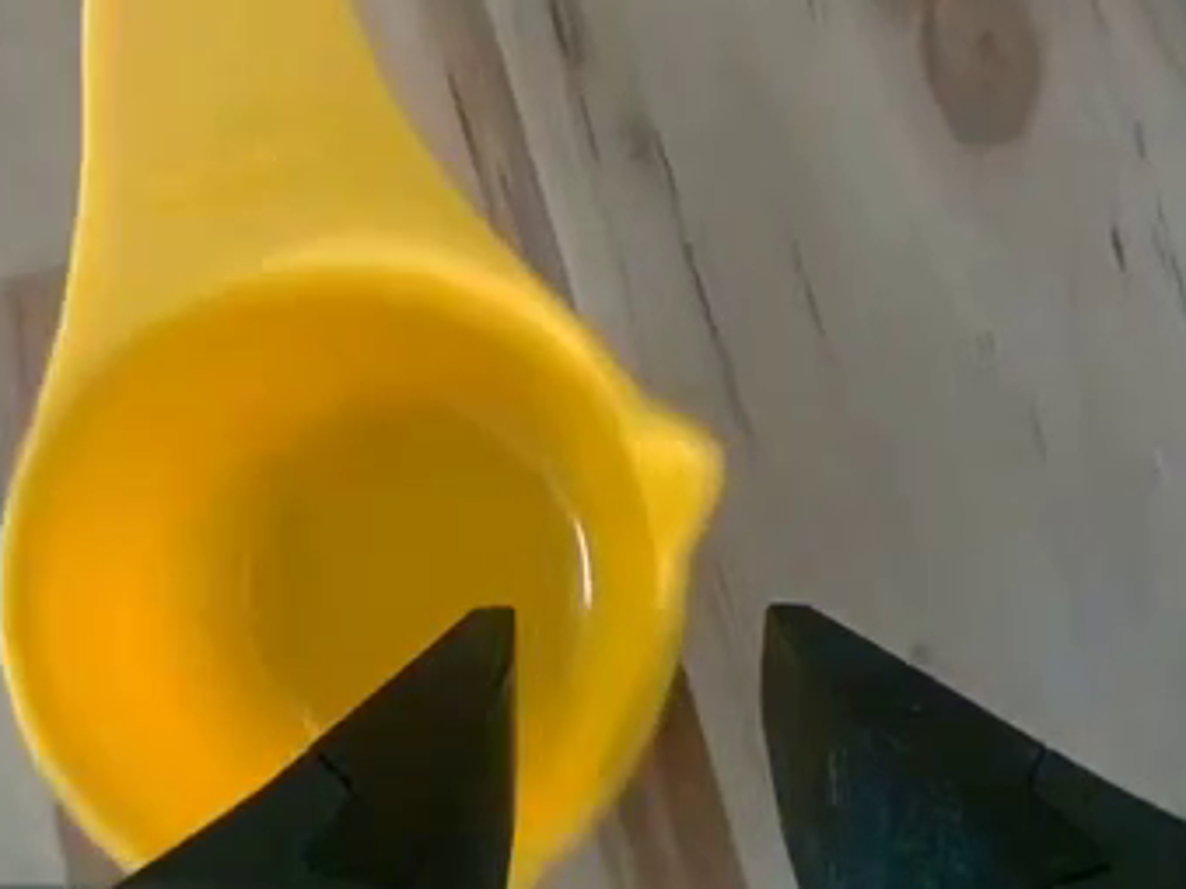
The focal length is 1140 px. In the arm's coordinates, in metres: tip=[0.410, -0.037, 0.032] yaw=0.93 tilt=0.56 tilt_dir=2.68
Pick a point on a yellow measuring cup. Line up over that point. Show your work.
Yellow measuring cup: at (351, 453)
Spot straight below the gripper: (656, 666)
Error right in the image ≈ -0.040 m
Error up in the image ≈ 0.028 m
Image right, in the arm's axes = (cos(yaw), sin(yaw)) = (cos(0.93), sin(0.93)) = (0.598, 0.802)
Image up, in the arm's axes = (-sin(yaw), cos(yaw)) = (-0.802, 0.598)
Move = error right × image right + error up × image up = -0.040 × (0.598, 0.802) + 0.028 × (-0.802, 0.598) = (-0.046, -0.015) m
Target = tip + move = (0.410, -0.037) + (-0.046, -0.015) = (0.364, -0.052) m
Distance to move = √((-0.046)² + (-0.015)²) = 0.048 m
Already lined up (within 0.02 m)? 0.048 ≥ 0.02, so no
